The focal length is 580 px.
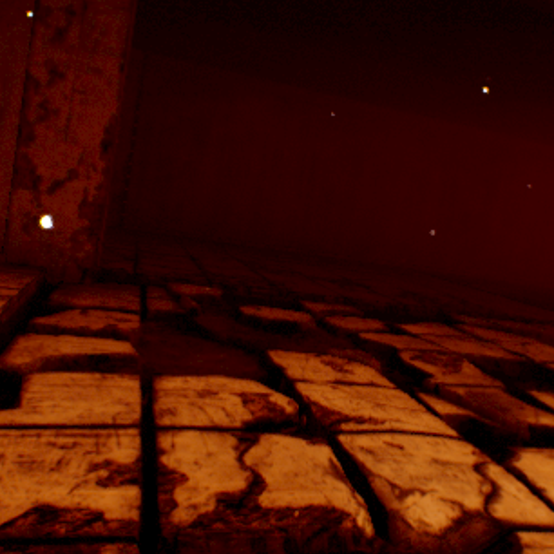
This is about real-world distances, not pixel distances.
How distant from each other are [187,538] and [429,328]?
10.2ft

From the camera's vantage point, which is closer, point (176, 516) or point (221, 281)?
point (176, 516)

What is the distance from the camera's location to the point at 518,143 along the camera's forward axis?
33.6 ft

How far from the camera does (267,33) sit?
6.66 meters

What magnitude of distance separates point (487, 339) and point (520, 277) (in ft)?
24.3

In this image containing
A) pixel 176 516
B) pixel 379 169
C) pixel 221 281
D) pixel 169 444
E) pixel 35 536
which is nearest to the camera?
pixel 35 536

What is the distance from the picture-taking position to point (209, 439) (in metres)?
1.76

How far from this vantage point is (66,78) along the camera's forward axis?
154 inches

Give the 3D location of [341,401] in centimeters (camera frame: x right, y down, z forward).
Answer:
(26, 48, 227)

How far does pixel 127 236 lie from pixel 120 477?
6452mm

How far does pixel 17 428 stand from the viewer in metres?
1.71

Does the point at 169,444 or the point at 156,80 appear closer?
the point at 169,444

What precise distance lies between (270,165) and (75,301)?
20.6 feet

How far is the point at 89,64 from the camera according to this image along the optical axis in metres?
3.94

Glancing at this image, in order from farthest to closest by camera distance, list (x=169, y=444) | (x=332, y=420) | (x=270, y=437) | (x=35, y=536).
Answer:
(x=332, y=420) > (x=270, y=437) > (x=169, y=444) > (x=35, y=536)

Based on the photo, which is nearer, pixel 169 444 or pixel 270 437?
pixel 169 444

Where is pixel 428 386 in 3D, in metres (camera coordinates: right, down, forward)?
(0.71, 0.50, 2.67)

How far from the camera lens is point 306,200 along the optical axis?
9538 millimetres

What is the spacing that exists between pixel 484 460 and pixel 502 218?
9386mm

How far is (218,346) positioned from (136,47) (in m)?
6.72

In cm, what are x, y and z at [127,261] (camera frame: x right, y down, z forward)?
(-124, -15, 503)

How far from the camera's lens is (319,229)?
9653mm

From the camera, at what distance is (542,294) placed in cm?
874
